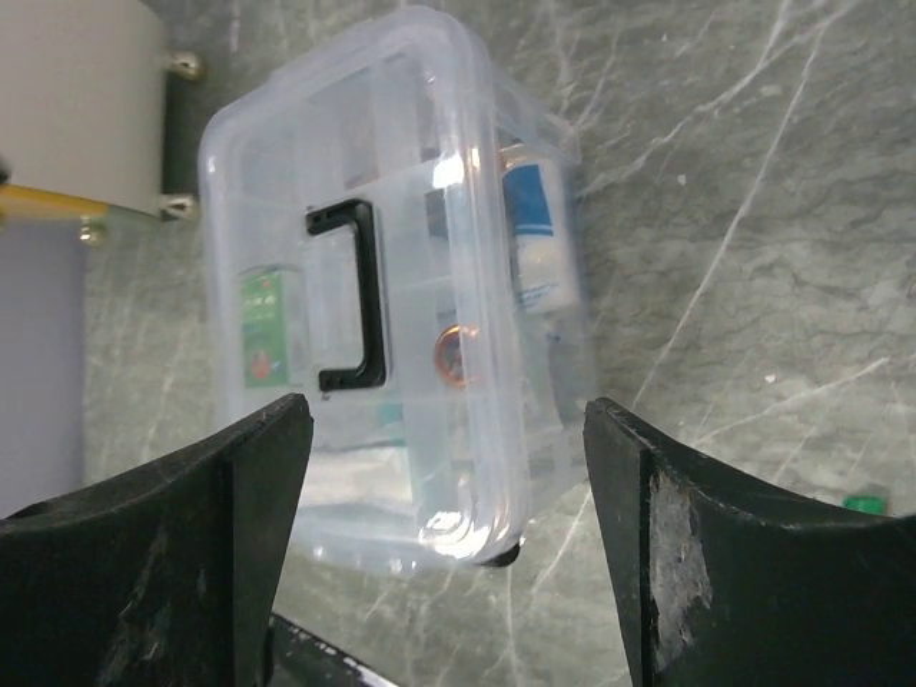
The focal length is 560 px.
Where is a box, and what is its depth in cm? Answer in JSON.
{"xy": [387, 193], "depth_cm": 22.4}
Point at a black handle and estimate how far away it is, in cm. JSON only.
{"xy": [354, 213], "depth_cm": 23.1}
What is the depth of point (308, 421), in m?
0.150
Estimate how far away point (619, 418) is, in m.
0.122
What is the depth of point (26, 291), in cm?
62.5
